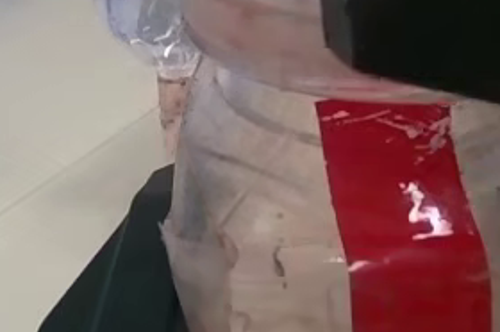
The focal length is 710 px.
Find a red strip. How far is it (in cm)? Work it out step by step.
Location: (411, 240)
Opposite edges: (353, 320), (489, 305)
Size in pixels = √((489 - 353)² + (320 - 305)²) = 137 px
Physical size ≈ 1.1 cm
Depth = focal length · physical size / size in pixels = 710 · 1.1 / 137 = 5.7 cm
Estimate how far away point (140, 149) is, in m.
0.41
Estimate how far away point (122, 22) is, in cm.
27.5
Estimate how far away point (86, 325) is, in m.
0.06
